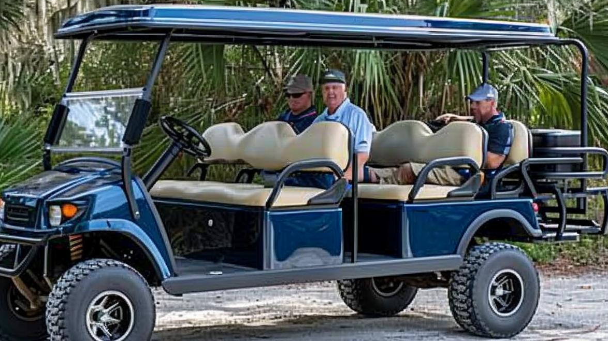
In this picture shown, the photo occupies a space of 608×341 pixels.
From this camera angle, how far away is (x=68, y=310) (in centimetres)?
1096

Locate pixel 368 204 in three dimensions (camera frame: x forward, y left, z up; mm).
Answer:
(13117, -388, -203)

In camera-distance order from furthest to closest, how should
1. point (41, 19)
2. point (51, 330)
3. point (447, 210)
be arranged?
1. point (41, 19)
2. point (447, 210)
3. point (51, 330)

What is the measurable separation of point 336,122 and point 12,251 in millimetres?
1974

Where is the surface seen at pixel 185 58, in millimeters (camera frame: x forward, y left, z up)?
(17568, 948, 898)

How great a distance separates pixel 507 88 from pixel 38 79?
22.0 ft

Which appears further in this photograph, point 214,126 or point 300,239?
point 214,126

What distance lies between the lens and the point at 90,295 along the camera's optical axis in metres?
11.0

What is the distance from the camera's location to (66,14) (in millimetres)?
19673

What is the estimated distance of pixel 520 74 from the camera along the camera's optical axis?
18.3 metres

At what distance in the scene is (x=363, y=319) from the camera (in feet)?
48.0

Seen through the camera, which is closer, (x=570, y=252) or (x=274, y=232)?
(x=274, y=232)

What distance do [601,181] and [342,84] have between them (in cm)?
862

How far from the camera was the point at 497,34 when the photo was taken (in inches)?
528

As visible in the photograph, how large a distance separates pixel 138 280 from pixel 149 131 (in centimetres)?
667

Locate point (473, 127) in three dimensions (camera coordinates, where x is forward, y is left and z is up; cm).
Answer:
(1330, -102, 26)

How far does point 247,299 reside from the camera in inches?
641

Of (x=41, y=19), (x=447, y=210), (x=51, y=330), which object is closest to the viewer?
(x=51, y=330)

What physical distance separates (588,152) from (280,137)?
2066 mm

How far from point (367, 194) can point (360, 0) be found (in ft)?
14.7

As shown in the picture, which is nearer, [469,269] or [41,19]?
[469,269]

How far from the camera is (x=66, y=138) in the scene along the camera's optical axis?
41.3ft

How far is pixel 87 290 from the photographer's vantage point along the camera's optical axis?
11027mm
